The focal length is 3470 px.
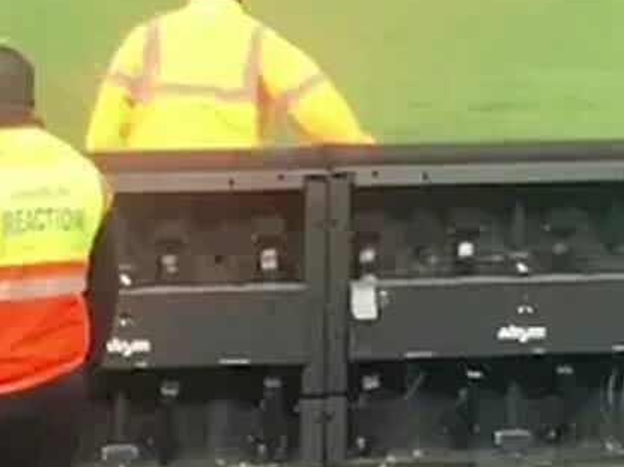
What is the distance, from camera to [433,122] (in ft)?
59.6

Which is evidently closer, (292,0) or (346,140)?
(346,140)

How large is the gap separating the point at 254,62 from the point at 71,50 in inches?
276

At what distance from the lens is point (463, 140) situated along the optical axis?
56.7ft

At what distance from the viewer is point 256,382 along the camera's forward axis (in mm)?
12329

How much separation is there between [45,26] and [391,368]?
8317mm

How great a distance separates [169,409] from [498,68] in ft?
24.9

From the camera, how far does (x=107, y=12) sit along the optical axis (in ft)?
68.5

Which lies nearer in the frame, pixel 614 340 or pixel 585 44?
pixel 614 340

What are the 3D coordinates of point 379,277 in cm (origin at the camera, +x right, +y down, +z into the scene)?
(24, 15, 1236)

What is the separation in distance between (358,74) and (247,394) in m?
7.36

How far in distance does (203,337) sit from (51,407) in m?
3.27

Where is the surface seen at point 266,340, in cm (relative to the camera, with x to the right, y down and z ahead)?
(-16, 37, 1219)

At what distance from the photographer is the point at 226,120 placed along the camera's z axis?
41.8ft

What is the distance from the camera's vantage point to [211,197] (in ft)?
39.9

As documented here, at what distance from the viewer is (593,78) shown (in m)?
19.3

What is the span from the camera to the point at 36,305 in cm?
882

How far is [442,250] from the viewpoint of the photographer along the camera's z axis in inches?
492

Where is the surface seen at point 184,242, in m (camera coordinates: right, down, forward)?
(-0.45, 0.03, 12.22)

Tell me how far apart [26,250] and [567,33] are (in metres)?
12.1

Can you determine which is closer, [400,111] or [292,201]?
[292,201]
